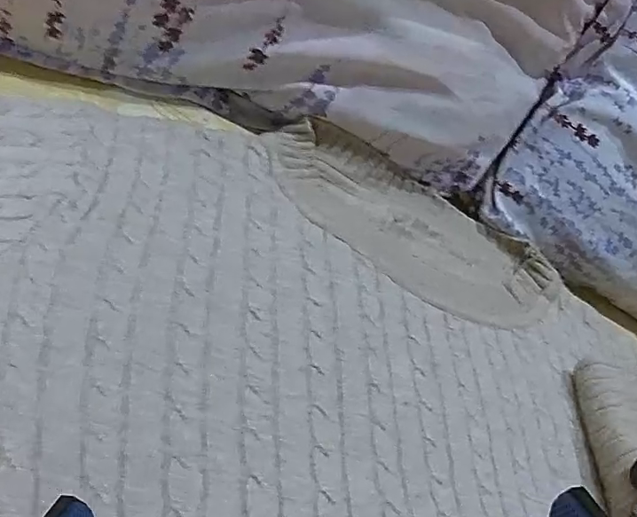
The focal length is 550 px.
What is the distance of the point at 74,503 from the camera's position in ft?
0.317

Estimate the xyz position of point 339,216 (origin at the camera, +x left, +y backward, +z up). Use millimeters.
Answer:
(-11, -302, 23)

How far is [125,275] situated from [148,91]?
147 millimetres

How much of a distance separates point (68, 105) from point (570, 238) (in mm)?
331

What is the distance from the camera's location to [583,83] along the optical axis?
1.129 ft

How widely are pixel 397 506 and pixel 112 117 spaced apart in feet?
0.759

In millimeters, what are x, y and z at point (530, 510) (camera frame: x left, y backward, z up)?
(-103, -229, -118)

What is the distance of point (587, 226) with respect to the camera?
0.358m

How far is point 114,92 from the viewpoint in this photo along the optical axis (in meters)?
0.297

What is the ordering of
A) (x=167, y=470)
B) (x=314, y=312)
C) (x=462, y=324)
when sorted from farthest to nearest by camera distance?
1. (x=462, y=324)
2. (x=314, y=312)
3. (x=167, y=470)

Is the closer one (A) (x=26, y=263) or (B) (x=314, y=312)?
(A) (x=26, y=263)

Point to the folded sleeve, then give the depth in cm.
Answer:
(636, 422), 28.3 cm

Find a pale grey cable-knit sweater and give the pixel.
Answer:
(184,404)

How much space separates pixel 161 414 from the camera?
0.177 metres

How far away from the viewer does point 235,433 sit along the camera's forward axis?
0.609ft

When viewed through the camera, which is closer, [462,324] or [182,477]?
[182,477]

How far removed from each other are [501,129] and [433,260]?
107 mm

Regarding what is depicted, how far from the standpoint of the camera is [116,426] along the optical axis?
16.5 centimetres

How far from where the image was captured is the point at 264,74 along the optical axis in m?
0.301
